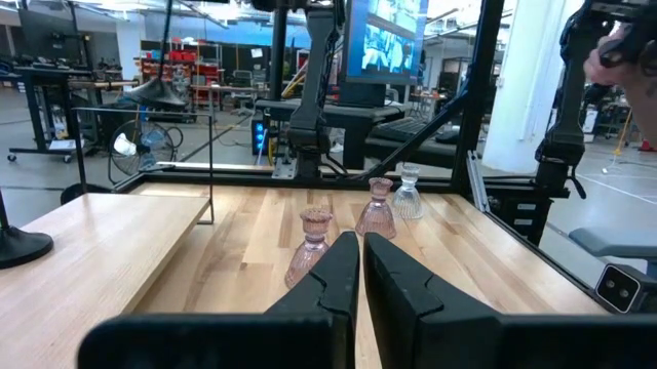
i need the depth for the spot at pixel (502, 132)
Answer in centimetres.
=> Approximately 319.2 centimetres.
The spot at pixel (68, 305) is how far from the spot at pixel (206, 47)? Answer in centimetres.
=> About 388.0 centimetres apart.
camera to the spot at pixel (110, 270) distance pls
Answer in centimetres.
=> I'd estimate 32.7 centimetres.
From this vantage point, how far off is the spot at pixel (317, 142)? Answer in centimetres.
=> Maybe 67.5 centimetres.
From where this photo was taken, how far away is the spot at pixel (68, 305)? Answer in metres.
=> About 0.281 metres.
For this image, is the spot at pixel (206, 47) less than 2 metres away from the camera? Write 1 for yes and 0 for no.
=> 0
